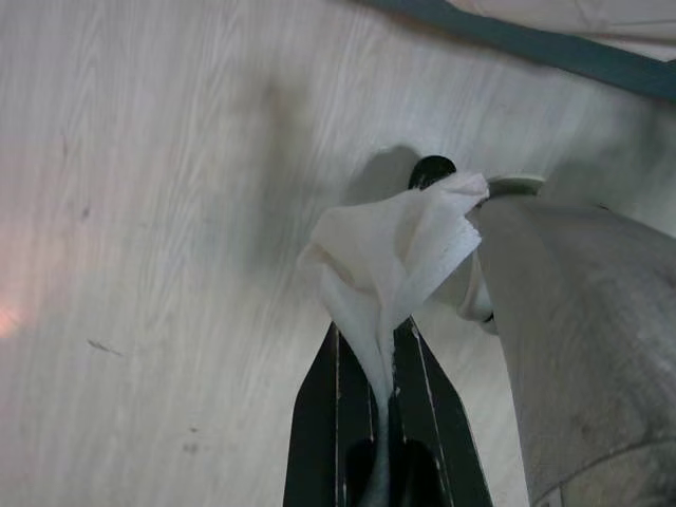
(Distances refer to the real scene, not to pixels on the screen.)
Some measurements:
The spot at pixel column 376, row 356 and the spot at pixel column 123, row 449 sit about 81 centimetres from each other.
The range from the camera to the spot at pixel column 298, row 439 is 7 centimetres.
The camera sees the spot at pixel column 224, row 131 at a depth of 57 centimetres.
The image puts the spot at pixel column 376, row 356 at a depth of 8 centimetres.
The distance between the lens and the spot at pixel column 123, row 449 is 73 centimetres.
